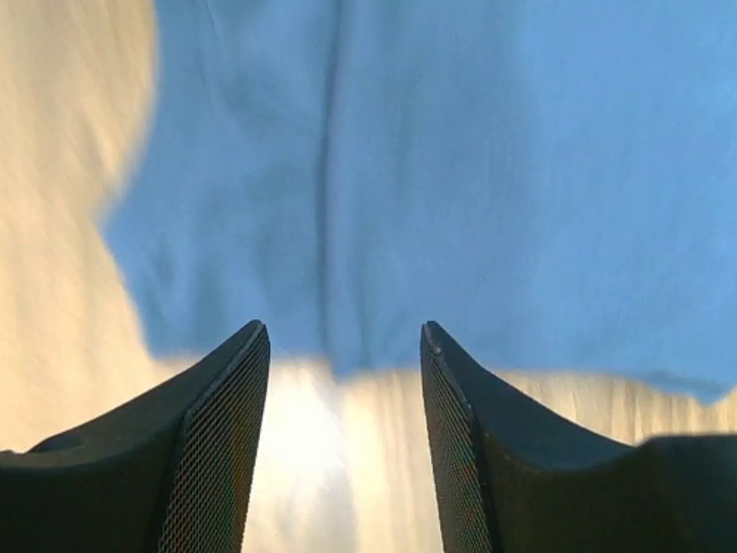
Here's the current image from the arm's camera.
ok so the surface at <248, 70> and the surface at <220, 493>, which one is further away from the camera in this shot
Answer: The surface at <248, 70>.
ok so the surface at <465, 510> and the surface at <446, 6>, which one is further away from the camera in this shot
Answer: The surface at <446, 6>.
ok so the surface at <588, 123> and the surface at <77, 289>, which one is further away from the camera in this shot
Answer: The surface at <77, 289>.
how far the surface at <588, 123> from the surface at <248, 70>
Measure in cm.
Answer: 13.6 cm.
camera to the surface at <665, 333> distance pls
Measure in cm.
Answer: 21.8 cm.
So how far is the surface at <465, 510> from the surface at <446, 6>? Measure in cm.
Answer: 19.1 cm.
